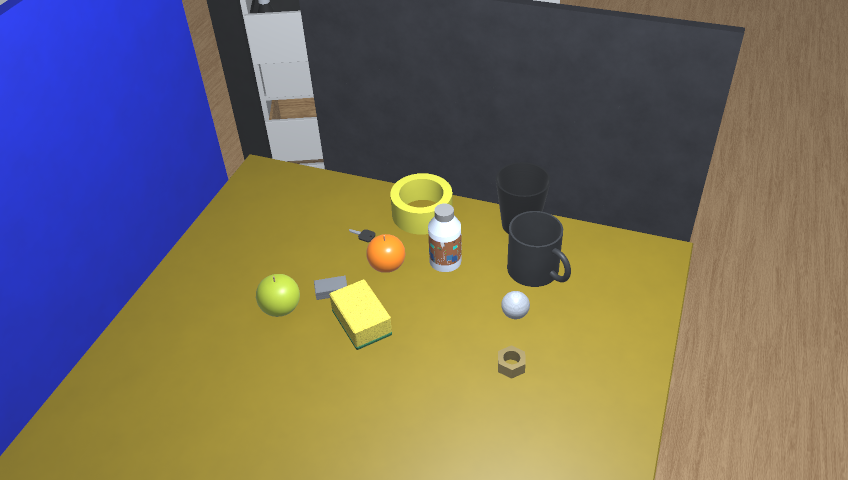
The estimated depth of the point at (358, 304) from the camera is 1.20 metres.
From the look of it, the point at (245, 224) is 1.40 metres from the camera.
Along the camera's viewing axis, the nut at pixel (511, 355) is 1.16 metres out.
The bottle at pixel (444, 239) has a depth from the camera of 1.25 metres.
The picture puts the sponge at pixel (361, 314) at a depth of 1.19 metres.
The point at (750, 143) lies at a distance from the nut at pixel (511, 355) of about 2.08 metres.
